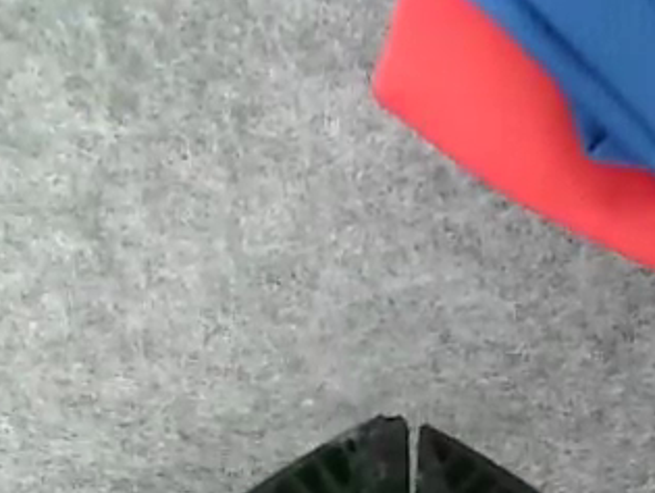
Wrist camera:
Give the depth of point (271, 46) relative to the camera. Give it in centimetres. 18.0 centimetres
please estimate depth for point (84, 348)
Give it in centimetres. 22.4 centimetres
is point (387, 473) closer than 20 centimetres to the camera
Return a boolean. true
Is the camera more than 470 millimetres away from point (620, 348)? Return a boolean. false
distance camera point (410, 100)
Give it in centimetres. 14.9 centimetres
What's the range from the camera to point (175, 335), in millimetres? 217 millimetres
